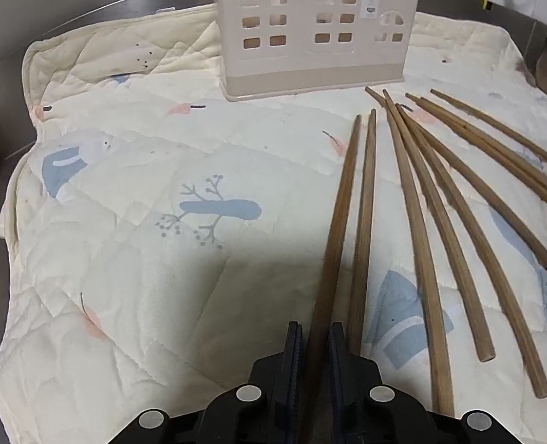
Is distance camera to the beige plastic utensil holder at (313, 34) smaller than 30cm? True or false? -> True.
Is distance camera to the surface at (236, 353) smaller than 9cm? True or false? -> False.
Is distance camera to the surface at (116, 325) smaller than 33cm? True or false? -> True.
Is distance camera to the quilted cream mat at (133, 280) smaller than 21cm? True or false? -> True.
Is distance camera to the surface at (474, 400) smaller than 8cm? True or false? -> False.
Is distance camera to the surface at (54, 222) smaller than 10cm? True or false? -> False.
